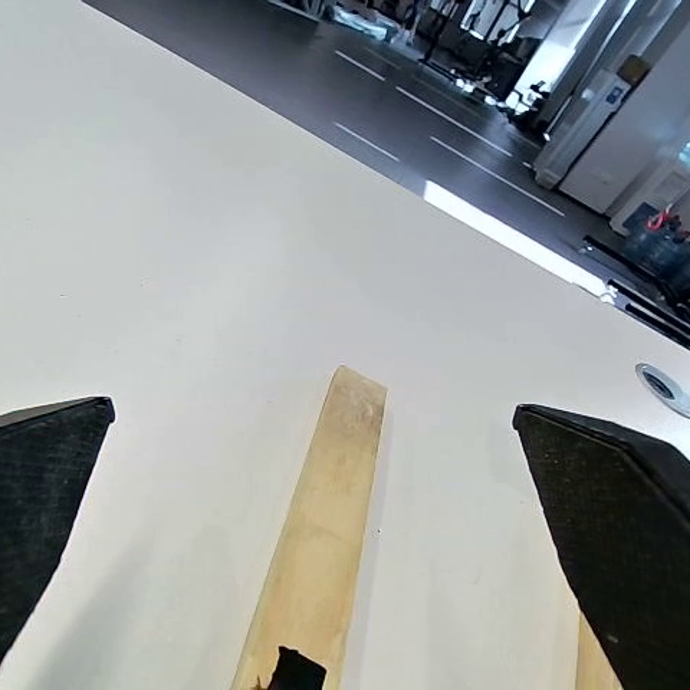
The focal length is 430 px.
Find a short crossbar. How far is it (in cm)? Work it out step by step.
Pixel: (325, 534)
Edges: (283, 526), (361, 550)
Apparent size = √((361 − 283)² + (550 − 526)²) = 82 px
Physical size ≈ 2.7 cm
Depth = focal length × physical size ÷ apparent size = 430 × 2.7 ÷ 82 = 14.2 cm
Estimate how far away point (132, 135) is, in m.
0.29
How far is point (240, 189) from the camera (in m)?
0.30
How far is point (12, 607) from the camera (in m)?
0.07
